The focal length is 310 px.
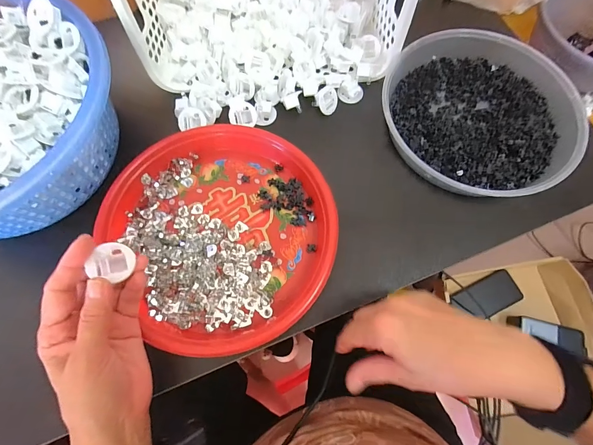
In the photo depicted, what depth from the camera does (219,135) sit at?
367 mm

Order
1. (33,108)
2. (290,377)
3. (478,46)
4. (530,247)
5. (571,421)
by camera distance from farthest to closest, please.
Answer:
(530,247)
(290,377)
(478,46)
(33,108)
(571,421)

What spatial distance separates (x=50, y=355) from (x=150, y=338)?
75 mm

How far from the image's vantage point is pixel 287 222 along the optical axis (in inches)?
13.49

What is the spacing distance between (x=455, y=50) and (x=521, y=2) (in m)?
0.112

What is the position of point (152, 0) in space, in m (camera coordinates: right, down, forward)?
(-0.173, -0.268, 0.371)

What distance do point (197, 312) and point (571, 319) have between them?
81.8 centimetres

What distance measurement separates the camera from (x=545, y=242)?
1.227 meters

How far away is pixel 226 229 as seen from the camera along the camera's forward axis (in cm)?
33.9

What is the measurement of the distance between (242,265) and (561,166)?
0.370 metres

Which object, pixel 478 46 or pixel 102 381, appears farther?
pixel 478 46

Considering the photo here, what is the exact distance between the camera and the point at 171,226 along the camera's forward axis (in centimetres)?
33.8

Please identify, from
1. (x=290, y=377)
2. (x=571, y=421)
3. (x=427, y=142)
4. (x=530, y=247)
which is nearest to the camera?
(x=571, y=421)

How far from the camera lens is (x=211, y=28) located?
0.385 metres

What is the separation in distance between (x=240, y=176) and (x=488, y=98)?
0.337 m

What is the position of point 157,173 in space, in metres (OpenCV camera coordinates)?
(-0.161, -0.056, 0.356)

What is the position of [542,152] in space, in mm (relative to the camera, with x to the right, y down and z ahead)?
(292, -84, 366)

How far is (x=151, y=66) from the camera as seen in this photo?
1.214 feet

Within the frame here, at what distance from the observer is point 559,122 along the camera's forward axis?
37.4cm

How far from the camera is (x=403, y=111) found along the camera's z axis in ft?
1.276

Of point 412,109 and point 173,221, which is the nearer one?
point 173,221

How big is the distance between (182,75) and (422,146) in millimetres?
312

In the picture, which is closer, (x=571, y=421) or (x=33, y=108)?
(x=571, y=421)
